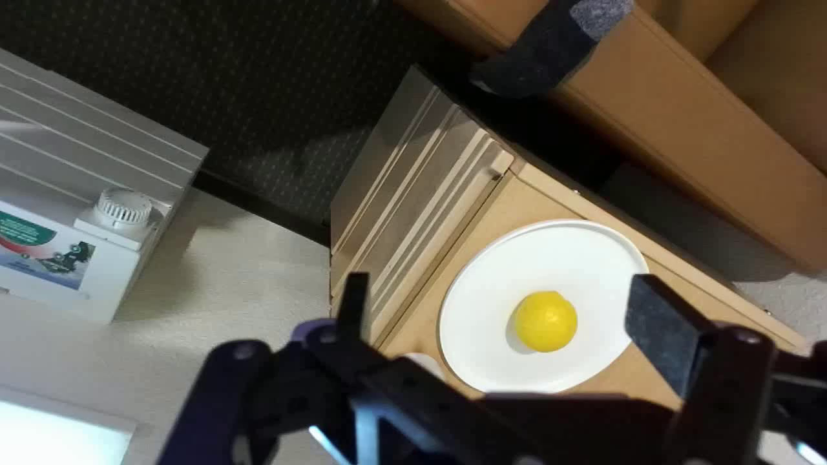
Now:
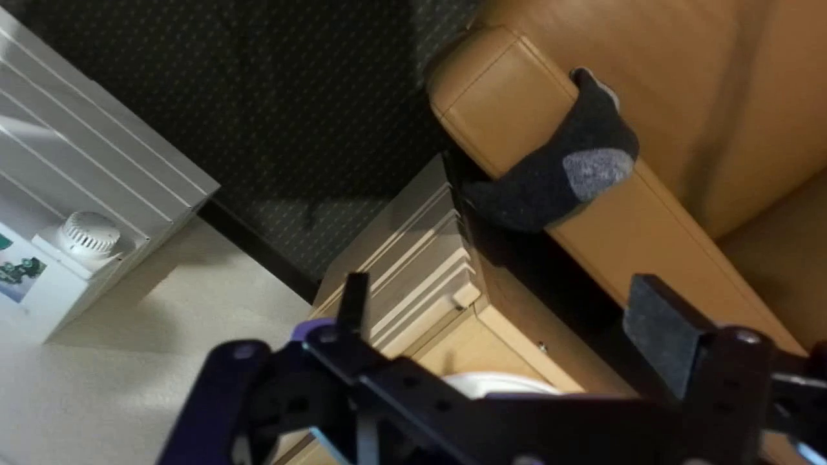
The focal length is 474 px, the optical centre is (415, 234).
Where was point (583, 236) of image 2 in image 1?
[594, 82]
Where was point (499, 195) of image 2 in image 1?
[513, 62]
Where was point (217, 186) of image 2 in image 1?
[206, 150]
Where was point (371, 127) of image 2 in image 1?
[337, 57]
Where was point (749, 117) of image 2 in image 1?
out of view
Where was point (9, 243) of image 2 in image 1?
[53, 233]
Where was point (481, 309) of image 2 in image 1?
[519, 169]
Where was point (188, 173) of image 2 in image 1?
[176, 142]
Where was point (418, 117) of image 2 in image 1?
[381, 36]
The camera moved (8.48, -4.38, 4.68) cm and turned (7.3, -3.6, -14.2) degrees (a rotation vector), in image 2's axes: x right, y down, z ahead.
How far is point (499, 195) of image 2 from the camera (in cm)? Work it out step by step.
Same point in image 1: (513, 62)
Lens distortion: small
Corrected for the turn = (513, 62) rotated by (-7.3, 3.6, 14.2) degrees = (572, 157)
Shift in x = 572 - 499 = 73 px
Pixels from centre = 572 - 415 = 157 px
Depth = (focal length × move right - pixels from centre × move ahead) / shift = (474 × 8.48 - 157 × 4.68) / 73 = (4019.52 - 734.76) / 73 = 3284.76 / 73 = 45.0 cm
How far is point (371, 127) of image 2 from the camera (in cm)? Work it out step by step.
Same point in image 1: (337, 57)
Lens distortion: small
Corrected for the turn = (337, 57) rotated by (-7.3, 3.6, 14.2) degrees = (406, 114)
Shift in x = 406 - 371 = 35 px
Pixels from centre = 406 - 415 = -9 px
Depth = (focal length × move right - pixels from centre × move ahead) / shift = (474 × 8.48 - (-9) × 4.68) / 35 = (4019.52 - (-42.12)) / 35 = 4061.64 / 35 = 116.0 cm
